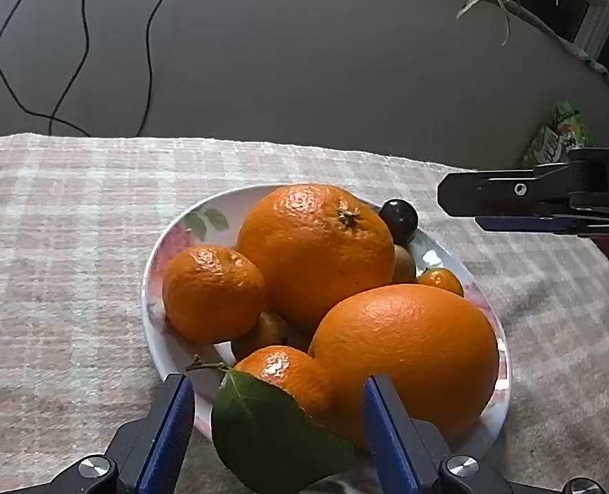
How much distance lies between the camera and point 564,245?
0.393 meters

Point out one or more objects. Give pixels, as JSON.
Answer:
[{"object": "small leafy mandarin", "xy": [287, 376]}]

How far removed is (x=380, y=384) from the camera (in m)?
0.108

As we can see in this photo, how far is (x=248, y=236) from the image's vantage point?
188 mm

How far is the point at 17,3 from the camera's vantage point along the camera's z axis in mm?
374

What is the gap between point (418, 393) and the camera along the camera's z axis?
0.425ft

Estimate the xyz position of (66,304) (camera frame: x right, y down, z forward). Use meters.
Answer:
(-0.114, 0.026, 0.183)

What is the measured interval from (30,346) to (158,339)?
2.77 inches

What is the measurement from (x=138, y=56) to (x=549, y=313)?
54.8 centimetres

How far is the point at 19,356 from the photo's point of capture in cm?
15.5

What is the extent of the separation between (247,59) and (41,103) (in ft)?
0.960

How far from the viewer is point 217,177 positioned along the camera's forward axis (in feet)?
0.974

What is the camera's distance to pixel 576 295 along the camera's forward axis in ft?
1.069

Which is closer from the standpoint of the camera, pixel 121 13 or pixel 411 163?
pixel 411 163

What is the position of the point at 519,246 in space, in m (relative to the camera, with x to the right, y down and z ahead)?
(0.194, -0.003, 0.355)

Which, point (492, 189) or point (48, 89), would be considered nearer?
point (492, 189)

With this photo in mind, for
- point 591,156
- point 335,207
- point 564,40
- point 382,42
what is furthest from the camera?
point 564,40

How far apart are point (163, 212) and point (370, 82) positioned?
1.673ft
